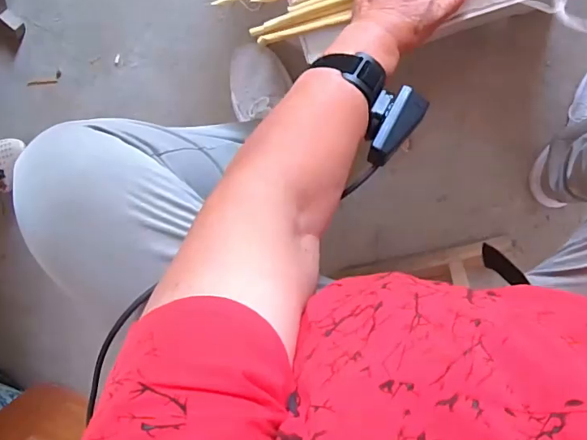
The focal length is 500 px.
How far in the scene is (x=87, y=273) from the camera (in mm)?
357

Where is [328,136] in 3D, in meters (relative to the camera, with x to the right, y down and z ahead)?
(0.024, -0.058, 0.346)

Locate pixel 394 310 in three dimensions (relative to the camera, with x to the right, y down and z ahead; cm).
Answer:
(4.8, 4.6, 24.5)

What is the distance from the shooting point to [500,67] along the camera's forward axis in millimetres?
657

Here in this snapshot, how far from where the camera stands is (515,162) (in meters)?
0.690

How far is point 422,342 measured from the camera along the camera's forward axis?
8.89 inches

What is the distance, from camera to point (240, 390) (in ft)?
0.664

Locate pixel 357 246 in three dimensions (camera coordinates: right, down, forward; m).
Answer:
(0.098, 0.040, 0.777)

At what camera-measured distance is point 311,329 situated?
25.5 centimetres

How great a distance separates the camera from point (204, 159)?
470mm

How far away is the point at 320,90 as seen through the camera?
0.366 m

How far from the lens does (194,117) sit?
2.510 ft
